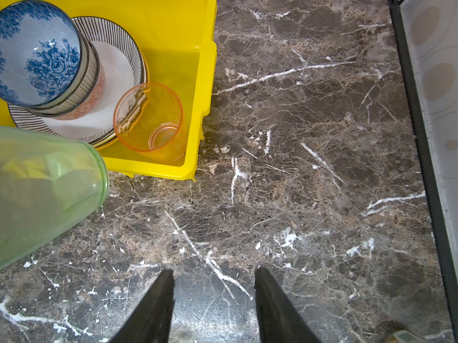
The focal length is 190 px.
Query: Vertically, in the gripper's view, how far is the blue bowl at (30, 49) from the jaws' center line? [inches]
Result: 4.2 inches up
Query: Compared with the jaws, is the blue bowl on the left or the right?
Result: left
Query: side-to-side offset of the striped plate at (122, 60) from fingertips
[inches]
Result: 5.7 inches left
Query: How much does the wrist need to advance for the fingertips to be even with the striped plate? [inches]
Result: approx. 11.4 inches
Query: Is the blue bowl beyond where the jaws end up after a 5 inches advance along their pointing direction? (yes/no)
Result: yes
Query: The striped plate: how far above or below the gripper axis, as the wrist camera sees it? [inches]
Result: 3.8 inches up
